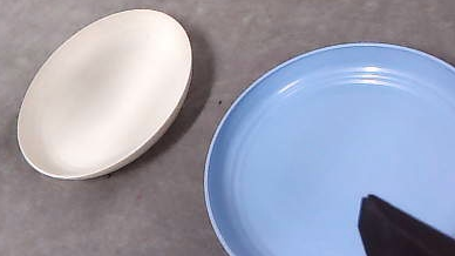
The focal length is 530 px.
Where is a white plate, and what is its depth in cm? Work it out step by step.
Location: (107, 93)
Edges: (34, 167), (177, 24)
Apparent size = sqrt((177 - 34)**2 + (167 - 24)**2) = 202 px
True size ~ 19.3 cm
Distance from the camera = focal length * true size / apparent size = 530 * 19.3 / 202 = 50.6 cm
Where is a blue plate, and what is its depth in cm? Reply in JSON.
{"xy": [347, 122], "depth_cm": 39.9}
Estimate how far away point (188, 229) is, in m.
0.415
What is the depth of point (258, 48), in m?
0.490
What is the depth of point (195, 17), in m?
0.558
